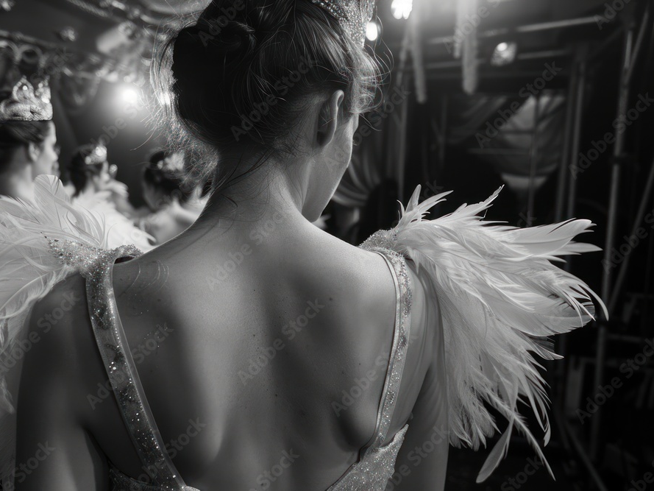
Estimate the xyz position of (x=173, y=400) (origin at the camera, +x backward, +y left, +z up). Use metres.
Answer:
(-0.60, 0.17, -0.17)

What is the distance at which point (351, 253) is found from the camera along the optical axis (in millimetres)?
681

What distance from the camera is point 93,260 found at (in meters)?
0.66

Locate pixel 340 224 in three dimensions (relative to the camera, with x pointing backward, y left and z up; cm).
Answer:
(-248, -6, 9)

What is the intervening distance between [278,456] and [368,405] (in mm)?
125

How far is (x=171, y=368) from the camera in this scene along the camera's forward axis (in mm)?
599

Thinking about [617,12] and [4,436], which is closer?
[4,436]

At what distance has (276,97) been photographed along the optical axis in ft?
2.11

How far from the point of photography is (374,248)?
0.75 metres

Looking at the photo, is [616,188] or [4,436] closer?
[4,436]

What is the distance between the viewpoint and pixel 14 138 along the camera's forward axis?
83.3 inches

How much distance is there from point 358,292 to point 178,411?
25cm

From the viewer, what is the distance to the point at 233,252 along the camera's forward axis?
634mm

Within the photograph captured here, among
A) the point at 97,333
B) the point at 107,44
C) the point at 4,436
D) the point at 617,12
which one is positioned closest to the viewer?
the point at 97,333

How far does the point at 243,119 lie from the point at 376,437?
43 centimetres

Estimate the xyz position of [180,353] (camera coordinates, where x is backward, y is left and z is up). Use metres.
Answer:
(-0.60, 0.16, -0.12)

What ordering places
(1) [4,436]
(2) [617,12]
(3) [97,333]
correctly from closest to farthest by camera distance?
(3) [97,333], (1) [4,436], (2) [617,12]

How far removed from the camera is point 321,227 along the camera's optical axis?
7.96 feet

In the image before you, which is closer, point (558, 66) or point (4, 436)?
point (4, 436)

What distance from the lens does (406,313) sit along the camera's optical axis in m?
0.70

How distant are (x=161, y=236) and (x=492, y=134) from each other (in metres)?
1.58

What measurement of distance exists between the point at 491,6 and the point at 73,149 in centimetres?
186

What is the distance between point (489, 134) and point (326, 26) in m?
1.69
